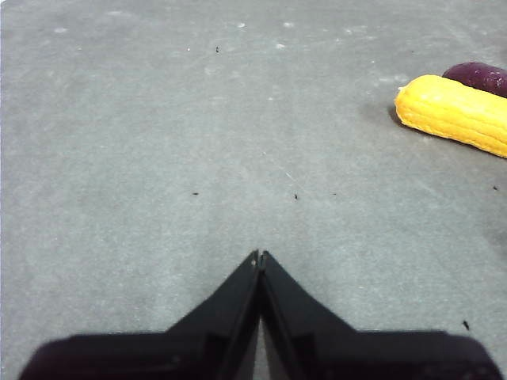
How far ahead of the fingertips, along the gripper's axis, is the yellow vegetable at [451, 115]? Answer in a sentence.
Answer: The along-axis distance from the fingertips to the yellow vegetable at [451, 115] works out to 0.174 meters.
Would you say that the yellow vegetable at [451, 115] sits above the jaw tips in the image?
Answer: Yes.
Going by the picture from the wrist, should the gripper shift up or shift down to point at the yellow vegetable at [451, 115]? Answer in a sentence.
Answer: Pointing the TCP at the yellow vegetable at [451, 115] means moving it in the image up.
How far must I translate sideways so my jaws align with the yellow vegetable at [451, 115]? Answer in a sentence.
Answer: Seen from the wrist camera, the yellow vegetable at [451, 115] is offset from the fingertips by 0.152 meters to the right.
